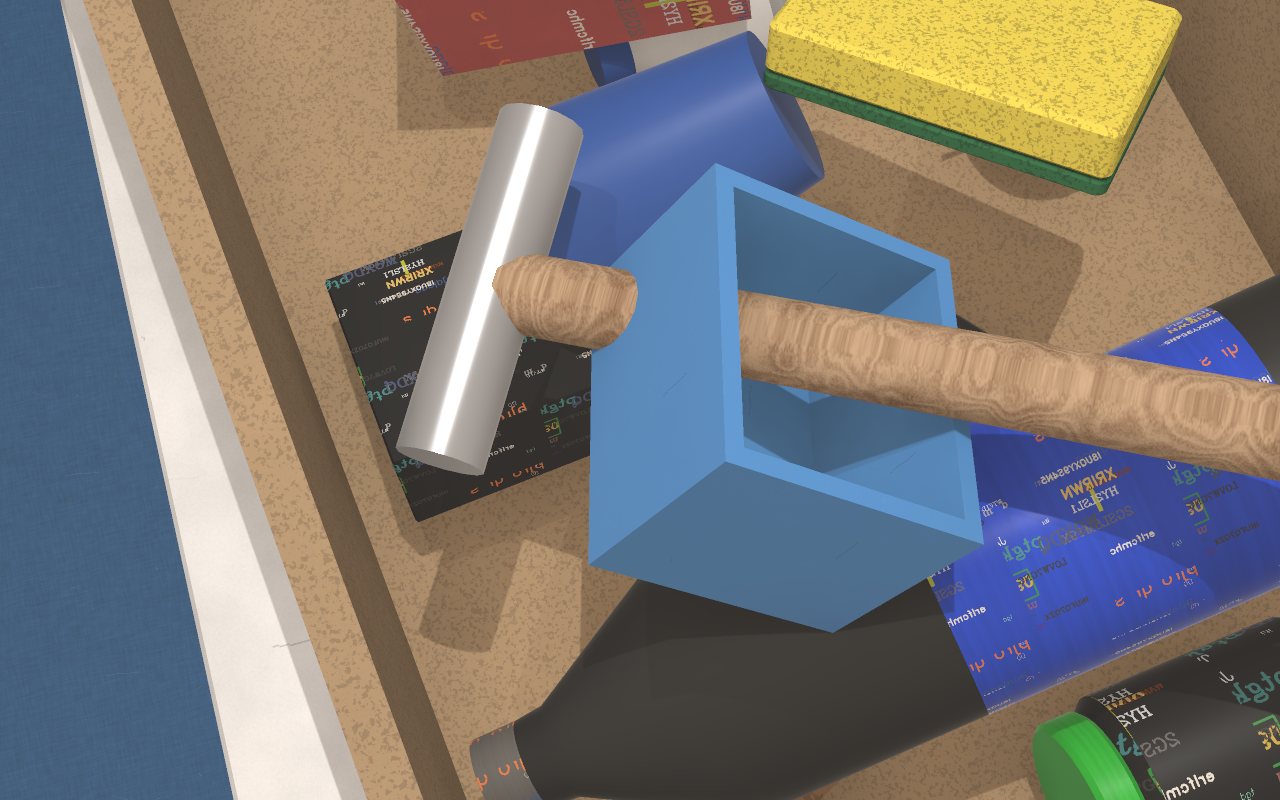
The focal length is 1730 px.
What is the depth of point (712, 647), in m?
0.518
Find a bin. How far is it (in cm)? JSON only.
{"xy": [689, 420], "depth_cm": 44.8}
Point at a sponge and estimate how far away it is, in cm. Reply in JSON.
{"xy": [985, 74], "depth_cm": 52.7}
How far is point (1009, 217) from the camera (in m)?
0.706
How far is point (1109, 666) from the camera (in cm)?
65.1
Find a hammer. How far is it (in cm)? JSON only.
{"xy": [785, 342], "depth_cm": 48.1}
